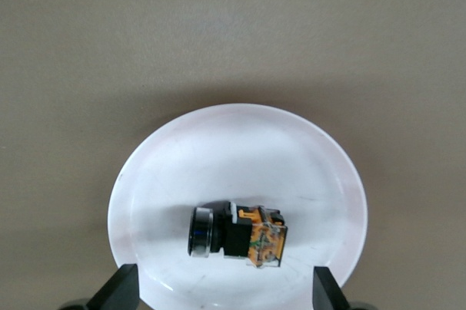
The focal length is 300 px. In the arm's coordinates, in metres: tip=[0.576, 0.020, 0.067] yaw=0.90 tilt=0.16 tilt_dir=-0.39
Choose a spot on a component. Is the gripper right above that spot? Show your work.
Component: at (251, 232)
Spot straight below the gripper: (228, 239)
Offset right in the picture ≈ 0.016 m
Offset up in the picture ≈ 0.002 m
Picture right, in the arm's axes = (cos(yaw), sin(yaw)) = (cos(0.90), sin(0.90)) = (0.622, 0.783)
Picture up, in the arm's axes = (-sin(yaw), cos(yaw)) = (-0.783, 0.622)
Move = offset right × picture right + offset up × picture up = 0.016 × (0.622, 0.783) + 0.002 × (-0.783, 0.622) = (0.008, 0.014) m
Goal = tip + move = (0.576, 0.020) + (0.008, 0.014) = (0.584, 0.034) m
Length of the move = √(0.008² + 0.014²) = 0.016 m
Lined up (within 0.02 m)? 0.016 < 0.02, so yes
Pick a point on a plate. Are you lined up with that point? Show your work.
Plate: at (247, 154)
Spot straight below the gripper: (228, 239)
Offset right in the picture ≈ 0.015 m
Offset up in the picture ≈ 0.052 m
Picture right, in the arm's axes = (cos(yaw), sin(yaw)) = (cos(0.90), sin(0.90)) = (0.622, 0.783)
Picture up, in the arm's axes = (-sin(yaw), cos(yaw)) = (-0.783, 0.622)
Move = offset right × picture right + offset up × picture up = 0.015 × (0.622, 0.783) + 0.052 × (-0.783, 0.622) = (-0.031, 0.044) m
Goal = tip + move = (0.576, 0.020) + (-0.031, 0.044) = (0.545, 0.064) m
Length of the move = √((-0.031)² + 0.044²) = 0.054 m
Lined up (within 0.02 m)? 0.054 ≥ 0.02, so no
